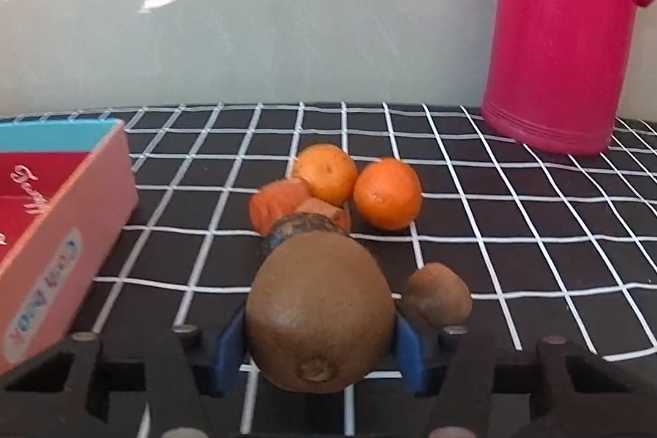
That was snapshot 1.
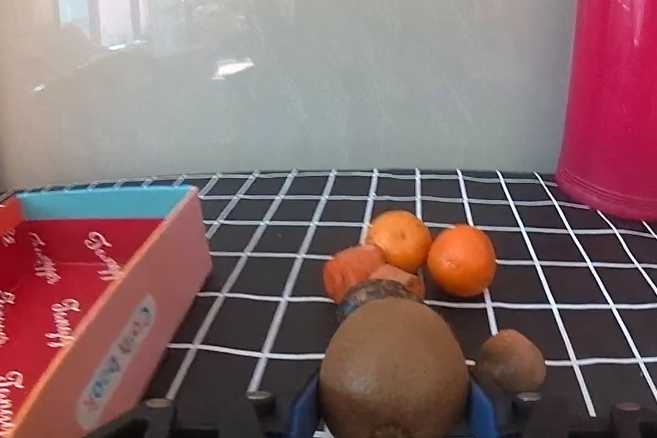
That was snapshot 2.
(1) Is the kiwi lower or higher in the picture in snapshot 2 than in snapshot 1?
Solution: Lower
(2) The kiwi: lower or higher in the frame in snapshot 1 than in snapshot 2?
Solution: Higher
